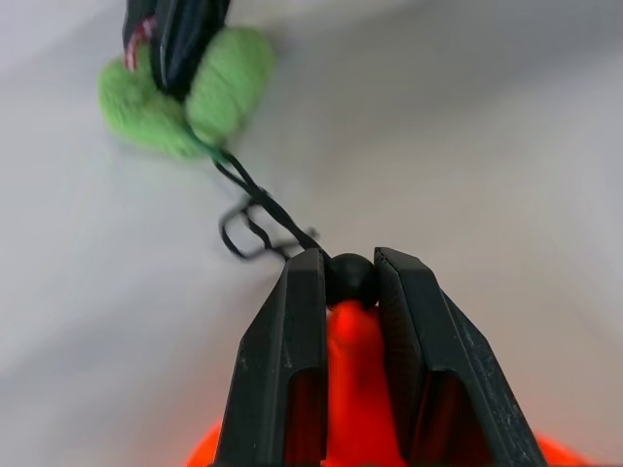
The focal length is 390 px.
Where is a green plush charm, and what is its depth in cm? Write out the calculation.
Pixel: (230, 82)
Edges: (103, 114), (266, 81)
Apparent span = √((266 - 103)² + (114 - 81)²) = 166 px
Physical span ≈ 6.6 cm
Depth = focal length · physical span / apparent span = 390 · 6.6 / 166 = 15.5 cm
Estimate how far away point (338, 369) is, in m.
0.08
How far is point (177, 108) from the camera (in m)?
0.15
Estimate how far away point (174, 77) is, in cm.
15.0
